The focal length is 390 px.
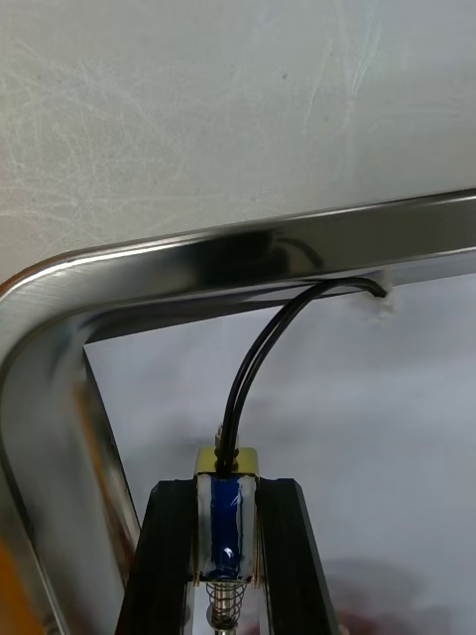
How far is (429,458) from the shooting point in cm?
11.9

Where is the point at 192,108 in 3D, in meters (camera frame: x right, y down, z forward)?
(-0.009, -0.049, 0.095)

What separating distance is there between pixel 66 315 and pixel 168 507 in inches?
1.99

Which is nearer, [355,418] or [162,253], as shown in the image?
[162,253]

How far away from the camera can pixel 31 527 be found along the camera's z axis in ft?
0.29

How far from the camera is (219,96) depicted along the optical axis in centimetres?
9.5

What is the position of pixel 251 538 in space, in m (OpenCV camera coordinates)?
(0.006, 0.056, 0.094)

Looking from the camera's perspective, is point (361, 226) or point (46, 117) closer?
point (361, 226)

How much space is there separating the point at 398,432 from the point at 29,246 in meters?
0.12

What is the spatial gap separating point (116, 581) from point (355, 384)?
0.302 ft

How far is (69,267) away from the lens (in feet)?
0.24

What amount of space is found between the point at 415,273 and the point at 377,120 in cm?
4.0

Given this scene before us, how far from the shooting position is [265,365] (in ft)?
0.36

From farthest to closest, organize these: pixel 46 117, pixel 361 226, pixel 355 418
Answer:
pixel 355 418
pixel 46 117
pixel 361 226

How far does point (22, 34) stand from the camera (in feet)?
0.30

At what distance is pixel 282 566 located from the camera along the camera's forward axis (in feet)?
0.25

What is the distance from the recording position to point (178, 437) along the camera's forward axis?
0.11m

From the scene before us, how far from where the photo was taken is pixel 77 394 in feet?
0.34

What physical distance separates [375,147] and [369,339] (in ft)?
0.17

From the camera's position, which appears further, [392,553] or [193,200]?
[392,553]

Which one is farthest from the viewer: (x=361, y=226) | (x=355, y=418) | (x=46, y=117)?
(x=355, y=418)

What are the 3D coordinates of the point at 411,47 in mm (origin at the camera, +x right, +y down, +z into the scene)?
(45, -64, 94)

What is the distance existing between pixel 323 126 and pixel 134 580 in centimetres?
10.8
